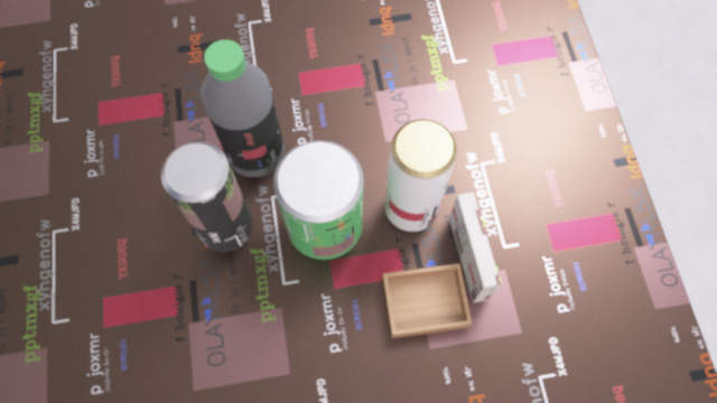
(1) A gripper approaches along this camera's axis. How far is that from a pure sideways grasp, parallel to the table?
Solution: 68 degrees
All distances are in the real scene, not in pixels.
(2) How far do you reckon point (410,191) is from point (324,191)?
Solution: 72mm
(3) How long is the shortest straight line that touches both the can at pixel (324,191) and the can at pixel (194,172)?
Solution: 33mm
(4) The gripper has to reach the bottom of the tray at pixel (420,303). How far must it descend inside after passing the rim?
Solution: 13mm
